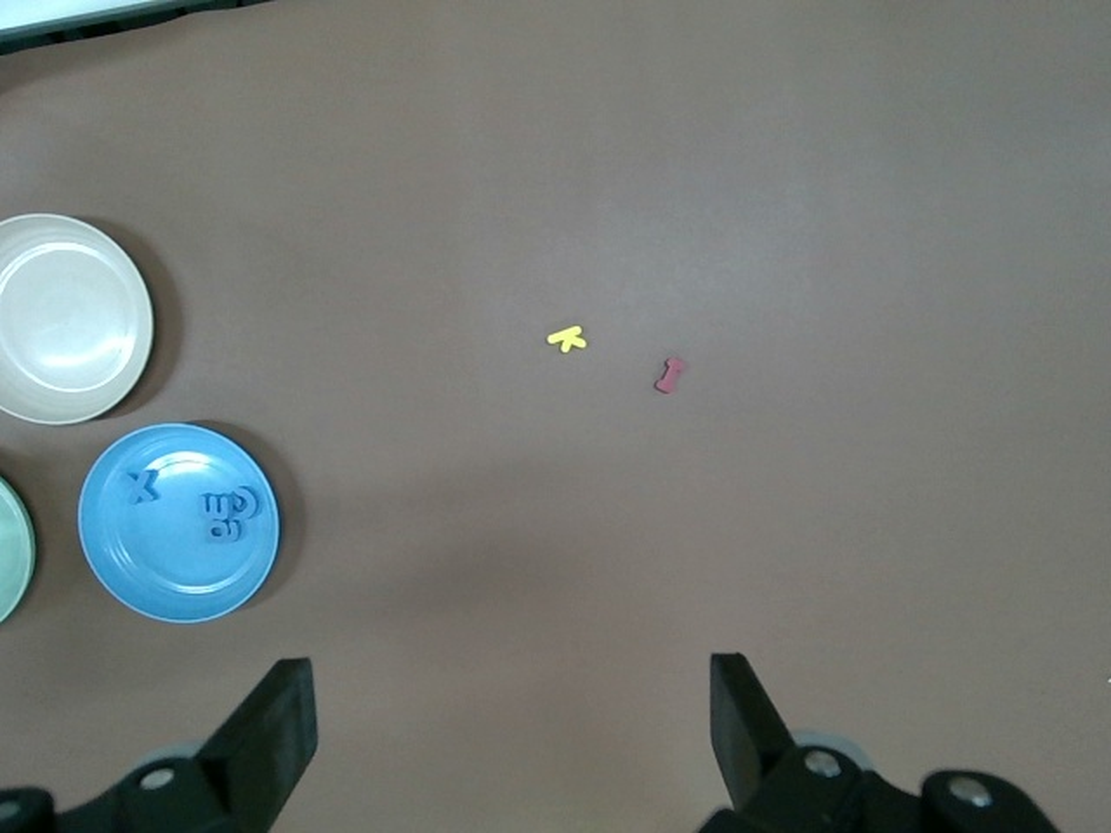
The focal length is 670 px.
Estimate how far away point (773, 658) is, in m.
0.68
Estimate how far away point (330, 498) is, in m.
0.67
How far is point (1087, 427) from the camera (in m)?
0.65
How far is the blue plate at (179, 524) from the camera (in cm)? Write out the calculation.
True size ≈ 19.8 cm
Edges: (78, 523), (278, 523)
Size in the image = 278 - 78 = 200 px
Distance = focal length × true size / size in the image = 670 × 19.8 / 200 = 66.3 cm
